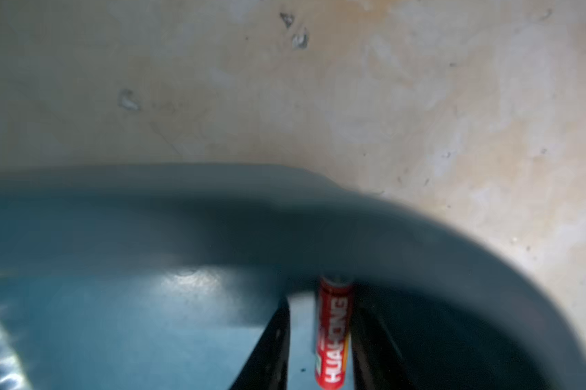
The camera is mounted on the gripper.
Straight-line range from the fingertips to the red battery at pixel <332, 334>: 1 centimeter.
